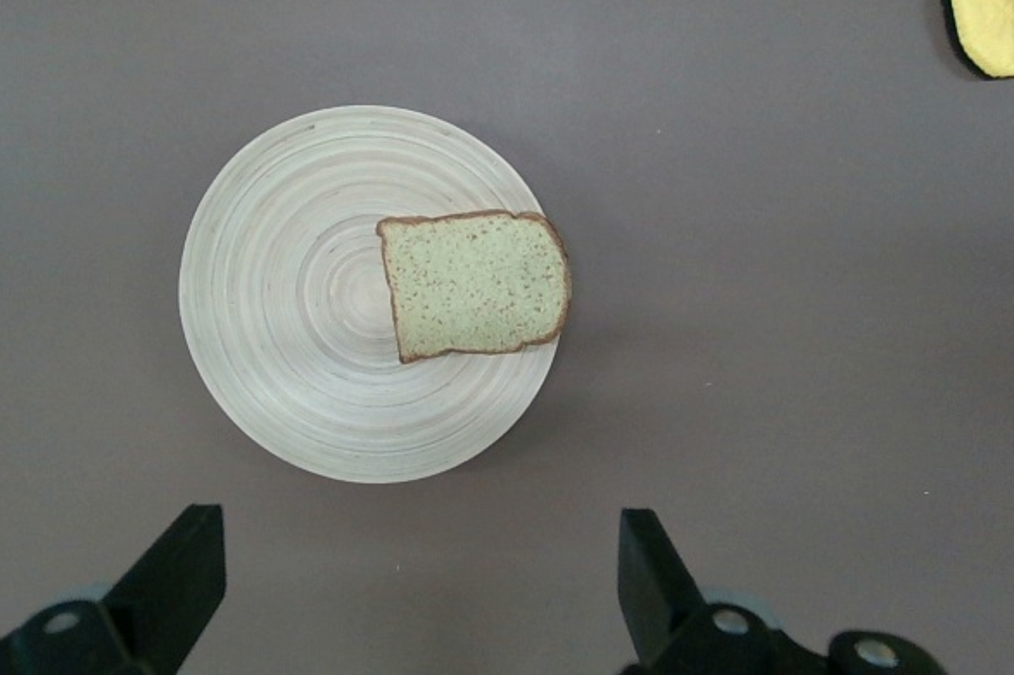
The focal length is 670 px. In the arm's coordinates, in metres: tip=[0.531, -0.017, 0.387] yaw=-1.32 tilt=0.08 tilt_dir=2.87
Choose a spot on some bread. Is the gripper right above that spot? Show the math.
Bread: pixel (479, 278)
Where the gripper would land: (471, 278)
Error right in the image ≈ 0.006 m
Error up in the image ≈ -0.001 m
Image right, in the arm's axes = (cos(yaw), sin(yaw)) = (cos(-1.32), sin(-1.32)) = (0.248, -0.969)
Image up, in the arm's axes = (-sin(yaw), cos(yaw)) = (0.969, 0.248)
Move = error right × image right + error up × image up = 0.006 × (0.248, -0.969) + (-0.001) × (0.969, 0.248) = (0.001, -0.006) m
New position = tip + move = (0.531, -0.017) + (0.001, -0.006) = (0.532, -0.023) m
Length of the move = √(0.001² + (-0.006)²) = 0.006 m
Lined up (within 0.02 m)? 0.006 < 0.02, so yes
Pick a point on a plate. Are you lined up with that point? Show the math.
Plate: pixel (285, 311)
Where the gripper would land: (471, 278)
Error right in the image ≈ -0.154 m
Error up in the image ≈ -0.032 m
Image right, in the arm's axes = (cos(yaw), sin(yaw)) = (cos(-1.32), sin(-1.32)) = (0.248, -0.969)
Image up, in the arm's axes = (-sin(yaw), cos(yaw)) = (0.969, 0.248)
Move = error right × image right + error up × image up = -0.154 × (0.248, -0.969) + (-0.032) × (0.969, 0.248) = (-0.069, 0.141) m
New position = tip + move = (0.531, -0.017) + (-0.069, 0.141) = (0.462, 0.124) m
Length of the move = √((-0.069)² + 0.141²) = 0.157 m
Lined up (within 0.02 m)? 0.157 ≥ 0.02, so no
